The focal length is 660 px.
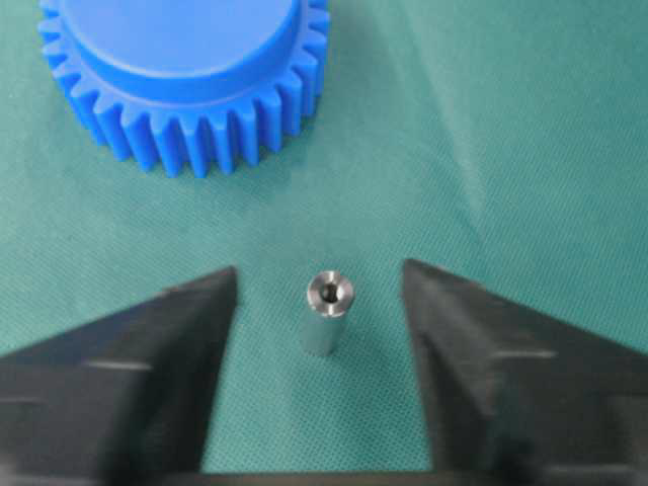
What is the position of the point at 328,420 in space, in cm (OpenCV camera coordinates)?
(0.2, 4.3, 16.9)

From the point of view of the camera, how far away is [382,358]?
175 millimetres

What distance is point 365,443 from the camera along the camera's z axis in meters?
0.167

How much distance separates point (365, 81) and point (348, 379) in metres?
0.096

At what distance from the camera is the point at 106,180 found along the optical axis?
19.3cm

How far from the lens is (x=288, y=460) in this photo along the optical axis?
0.164 metres

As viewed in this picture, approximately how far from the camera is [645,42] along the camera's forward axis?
0.720 ft

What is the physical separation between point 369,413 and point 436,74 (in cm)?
11.1

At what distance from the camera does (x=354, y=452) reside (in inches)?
6.52

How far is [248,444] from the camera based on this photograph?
16.6 cm

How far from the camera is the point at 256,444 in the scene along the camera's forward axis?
6.54 inches

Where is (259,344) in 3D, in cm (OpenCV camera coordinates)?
(-1.6, 2.5, 17.6)

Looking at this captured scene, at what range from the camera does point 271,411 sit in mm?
170

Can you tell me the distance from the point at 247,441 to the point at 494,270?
0.271 ft

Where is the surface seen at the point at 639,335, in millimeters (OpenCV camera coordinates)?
(87, 23, 179)

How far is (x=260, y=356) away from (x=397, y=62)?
0.106 m
